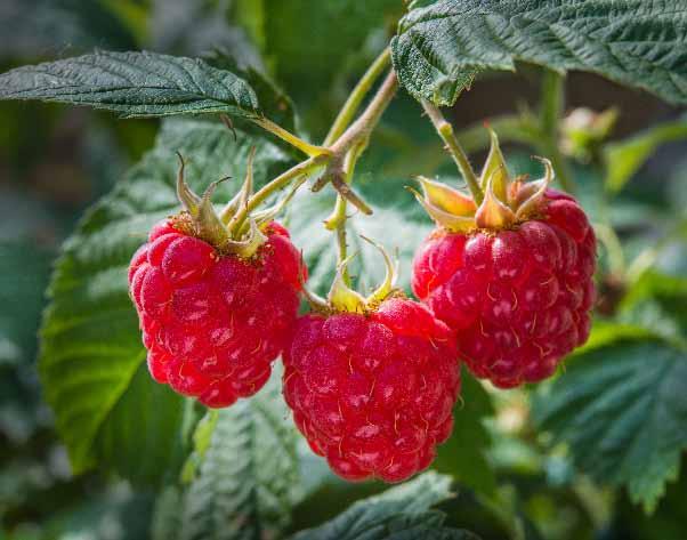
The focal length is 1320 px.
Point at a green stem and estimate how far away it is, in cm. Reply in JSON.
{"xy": [357, 139], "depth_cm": 14.6}
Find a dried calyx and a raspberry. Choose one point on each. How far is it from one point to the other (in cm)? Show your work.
Dried calyx: pixel (494, 200), depth: about 14.1 cm
Raspberry: pixel (510, 275), depth: about 13.9 cm
Gap across the image: about 0.8 cm
Depth gap = 14.1 - 13.9 = 0.2 cm
Straight-line distance = sqrt(gap across the image^2 + depth gap^2) = sqrt(0.8^2 + 0.2^2) = 0.8 cm
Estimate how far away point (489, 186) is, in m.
0.141
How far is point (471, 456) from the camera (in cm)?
17.2
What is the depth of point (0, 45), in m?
0.276
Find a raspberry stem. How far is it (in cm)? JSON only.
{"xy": [551, 126], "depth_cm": 21.1}
